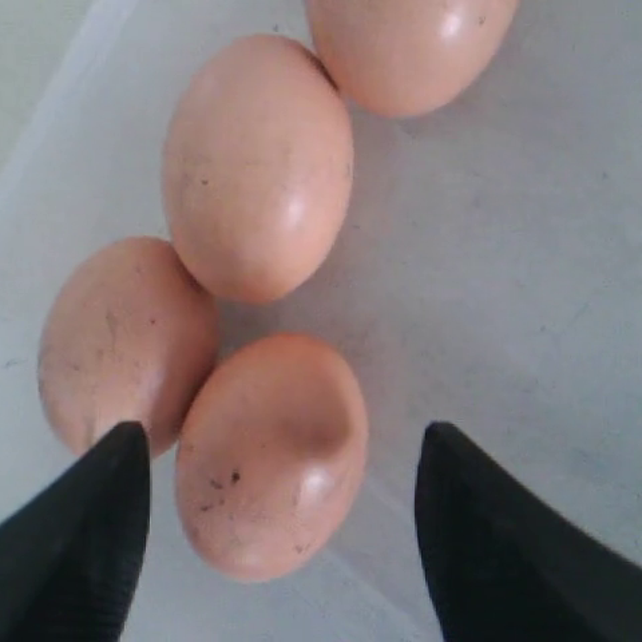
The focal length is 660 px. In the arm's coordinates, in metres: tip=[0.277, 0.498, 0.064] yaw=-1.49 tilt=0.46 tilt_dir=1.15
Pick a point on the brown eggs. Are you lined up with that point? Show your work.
Brown eggs: at (270, 454)
Where the gripper would land: (308, 446)
Gap right in the image ~ -0.007 m
Gap up in the image ~ -0.001 m
Image right, in the arm's axes = (cos(yaw), sin(yaw)) = (cos(-1.49), sin(-1.49)) = (0.081, -0.997)
Image up, in the arm's axes = (-sin(yaw), cos(yaw)) = (0.997, 0.081)
Move = gap right * image right + gap up * image up = -0.007 * (0.081, -0.997) + (-0.001) * (0.997, 0.081) = (-0.002, 0.007) m
New position = tip + move = (0.277, 0.498) + (-0.002, 0.007) = (0.275, 0.505) m
Length of the move = sqrt((-0.002)**2 + 0.007**2) = 0.007 m
Lined up (within 0.02 m)? 0.007 < 0.02, so yes
